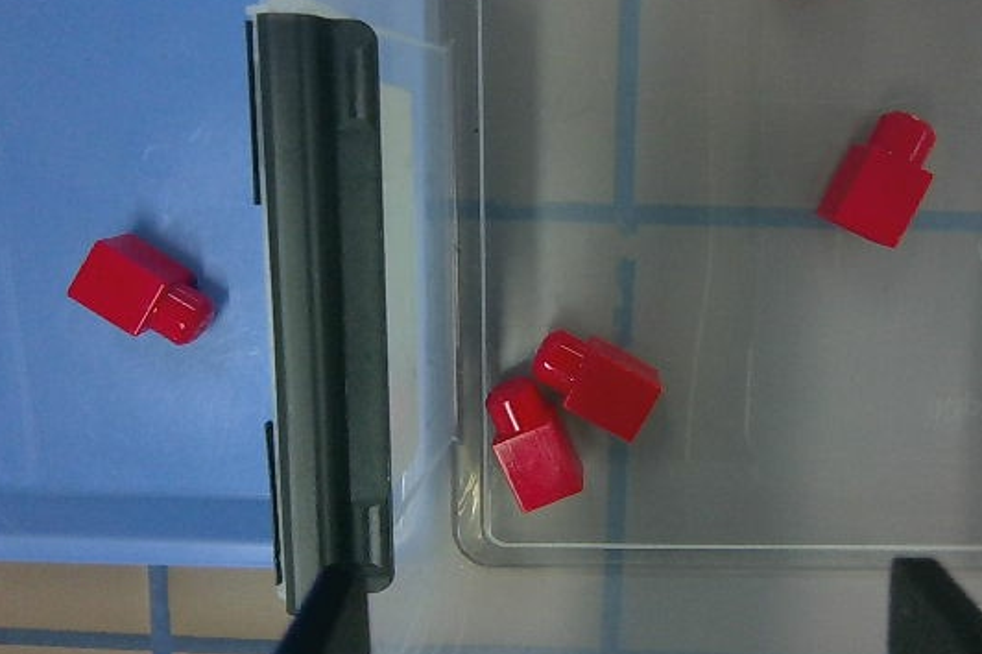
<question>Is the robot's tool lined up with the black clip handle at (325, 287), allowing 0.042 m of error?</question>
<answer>No.</answer>
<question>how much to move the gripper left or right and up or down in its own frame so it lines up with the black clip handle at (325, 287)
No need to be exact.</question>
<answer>0.08 m to the left, 0.04 m up.</answer>
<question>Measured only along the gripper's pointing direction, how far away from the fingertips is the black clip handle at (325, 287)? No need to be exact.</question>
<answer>0.09 m.</answer>
